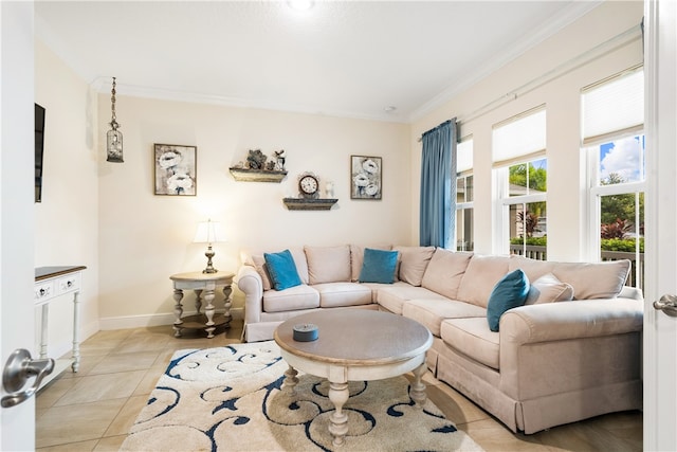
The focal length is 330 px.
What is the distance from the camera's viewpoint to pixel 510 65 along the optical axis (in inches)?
119

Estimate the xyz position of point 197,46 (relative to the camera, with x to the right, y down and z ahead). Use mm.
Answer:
(-1243, -1583, 2896)

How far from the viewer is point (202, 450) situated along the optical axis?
1.66m

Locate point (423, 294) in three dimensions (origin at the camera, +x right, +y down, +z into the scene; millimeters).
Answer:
(847, 684, 3271)

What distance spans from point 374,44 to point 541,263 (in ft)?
7.41

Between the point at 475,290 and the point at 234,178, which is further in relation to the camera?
the point at 234,178

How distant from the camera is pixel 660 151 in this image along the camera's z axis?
100cm

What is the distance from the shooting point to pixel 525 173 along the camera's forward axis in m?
3.07

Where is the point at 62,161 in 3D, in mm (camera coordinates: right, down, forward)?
(-2511, -588, 2998)

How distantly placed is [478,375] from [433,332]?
0.50m

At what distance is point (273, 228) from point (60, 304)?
2205 mm

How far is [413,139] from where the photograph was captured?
482 centimetres

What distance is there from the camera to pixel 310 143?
4.42 m

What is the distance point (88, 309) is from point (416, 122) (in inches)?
182

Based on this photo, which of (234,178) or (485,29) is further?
(234,178)

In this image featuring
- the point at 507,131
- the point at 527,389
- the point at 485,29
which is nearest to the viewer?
the point at 527,389

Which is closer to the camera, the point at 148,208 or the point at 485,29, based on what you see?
the point at 485,29

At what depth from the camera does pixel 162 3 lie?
235 centimetres

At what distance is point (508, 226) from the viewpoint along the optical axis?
330 centimetres

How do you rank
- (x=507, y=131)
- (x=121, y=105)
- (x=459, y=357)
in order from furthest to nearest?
(x=121, y=105) > (x=507, y=131) > (x=459, y=357)

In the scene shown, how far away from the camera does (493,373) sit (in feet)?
6.37

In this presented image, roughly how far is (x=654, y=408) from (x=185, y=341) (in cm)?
347

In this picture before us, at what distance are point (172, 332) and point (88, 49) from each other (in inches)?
112
